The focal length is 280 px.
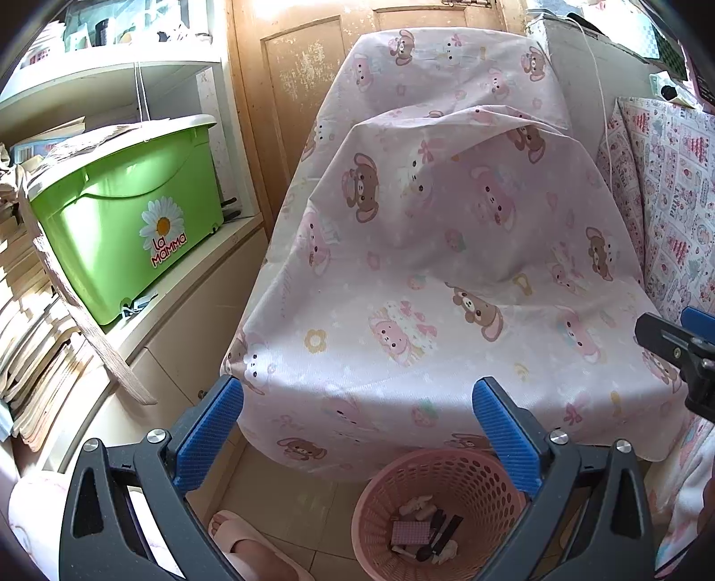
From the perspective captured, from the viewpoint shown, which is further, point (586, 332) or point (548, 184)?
point (548, 184)

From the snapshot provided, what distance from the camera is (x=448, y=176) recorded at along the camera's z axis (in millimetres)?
305

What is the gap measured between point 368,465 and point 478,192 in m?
0.454

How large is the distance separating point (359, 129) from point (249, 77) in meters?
0.526

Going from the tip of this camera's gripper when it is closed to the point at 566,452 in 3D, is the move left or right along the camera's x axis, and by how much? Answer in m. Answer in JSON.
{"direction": "right", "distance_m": 0.061}

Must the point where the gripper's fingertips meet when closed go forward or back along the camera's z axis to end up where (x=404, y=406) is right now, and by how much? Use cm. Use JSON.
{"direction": "forward", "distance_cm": 7.9}

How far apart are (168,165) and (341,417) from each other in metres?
0.497

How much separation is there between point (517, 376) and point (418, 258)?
0.198 metres

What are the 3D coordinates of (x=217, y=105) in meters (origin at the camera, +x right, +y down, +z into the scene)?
(-0.310, -0.433, 0.445)

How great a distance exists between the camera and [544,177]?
264 mm

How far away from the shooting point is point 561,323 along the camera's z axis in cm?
24.2

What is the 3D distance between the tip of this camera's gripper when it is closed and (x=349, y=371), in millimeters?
116

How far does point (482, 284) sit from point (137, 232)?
52.8 centimetres

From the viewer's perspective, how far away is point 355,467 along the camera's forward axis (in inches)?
16.33

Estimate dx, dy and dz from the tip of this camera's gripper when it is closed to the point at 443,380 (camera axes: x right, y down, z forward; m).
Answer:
(0.075, 0.035, 0.088)

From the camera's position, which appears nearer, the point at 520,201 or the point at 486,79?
the point at 520,201

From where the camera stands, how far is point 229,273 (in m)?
0.536

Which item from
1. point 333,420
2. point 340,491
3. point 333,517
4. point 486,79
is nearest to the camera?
point 333,420

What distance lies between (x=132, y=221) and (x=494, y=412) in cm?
50.6

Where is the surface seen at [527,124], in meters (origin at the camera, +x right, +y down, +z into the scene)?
(0.206, -0.209, 0.234)

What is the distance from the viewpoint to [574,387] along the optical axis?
0.178 metres

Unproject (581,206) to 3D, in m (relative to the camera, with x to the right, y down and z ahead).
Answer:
(0.326, -0.133, 0.281)

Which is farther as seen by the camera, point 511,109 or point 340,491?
point 340,491

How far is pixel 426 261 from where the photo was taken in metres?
0.350

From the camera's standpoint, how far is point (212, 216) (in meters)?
0.540

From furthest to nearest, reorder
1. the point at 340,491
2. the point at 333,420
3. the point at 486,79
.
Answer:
the point at 340,491 → the point at 486,79 → the point at 333,420

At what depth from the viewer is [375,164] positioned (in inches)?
13.55
